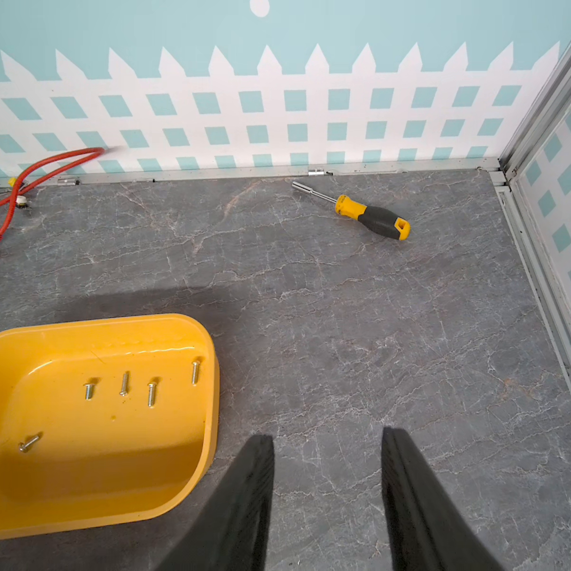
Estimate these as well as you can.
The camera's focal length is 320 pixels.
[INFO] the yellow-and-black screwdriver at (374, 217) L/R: Right
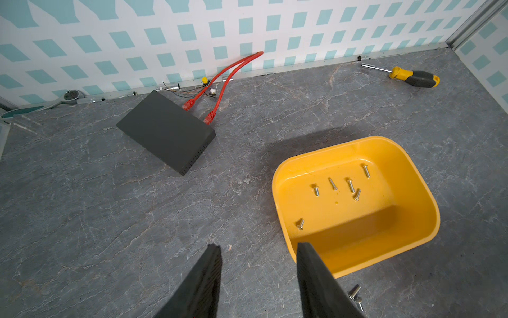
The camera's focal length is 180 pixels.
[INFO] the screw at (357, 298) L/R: Right
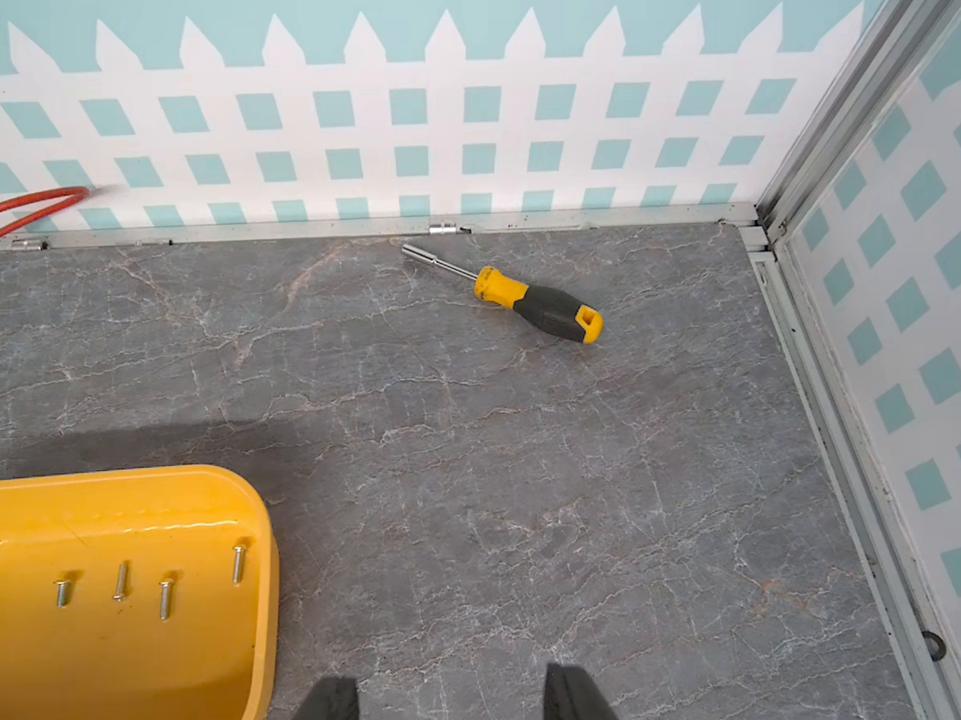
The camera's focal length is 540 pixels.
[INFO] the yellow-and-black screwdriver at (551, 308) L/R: Right
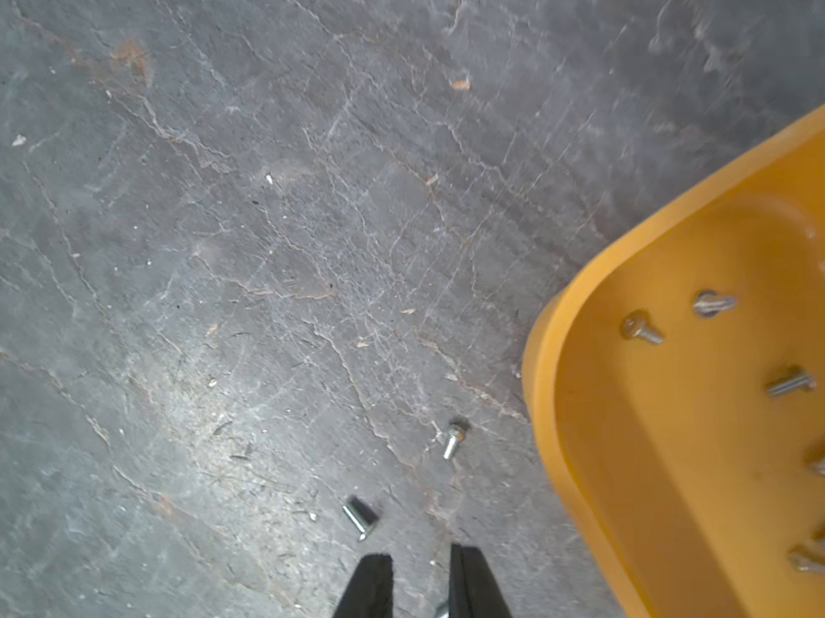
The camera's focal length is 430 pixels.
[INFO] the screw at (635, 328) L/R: Right
